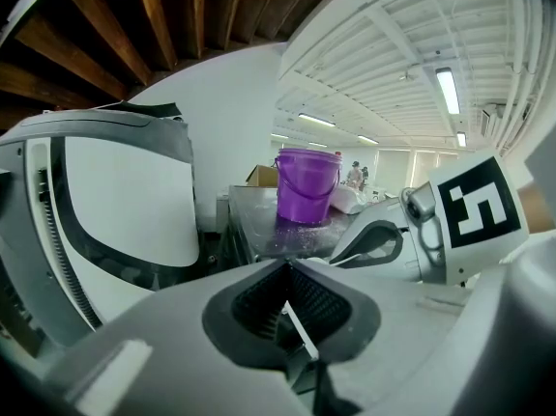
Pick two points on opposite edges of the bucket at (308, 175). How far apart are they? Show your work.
Actual span ≈ 12.9 cm
Edge pixels: (278, 183), (333, 189)
Span in the image = sqrt((333 - 278)^2 + (189 - 183)^2) = 55 px
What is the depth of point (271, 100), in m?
1.57
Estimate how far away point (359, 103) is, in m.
2.85
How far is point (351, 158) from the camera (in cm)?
538.0
